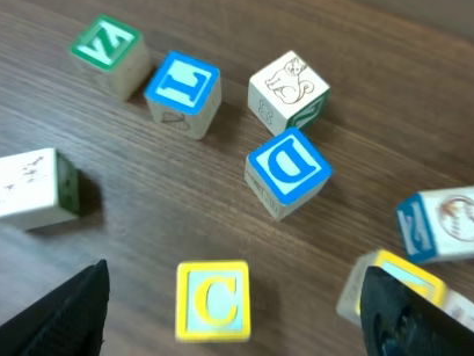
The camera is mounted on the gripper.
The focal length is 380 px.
Question: Which direction, left or right, should a viewer glance to move from the yellow cube near (x=213, y=320) over to the pale bird-marked cube near (x=34, y=176) in this picture?
Answer: Left

Question: If the robot exchanged the positions of the pale bird-marked cube near (x=34, y=176) and the yellow cube near (x=213, y=320), would the pale bird-marked cube near (x=34, y=176) appear on the left or right of the yellow cube near (x=213, y=320)?
Answer: Right

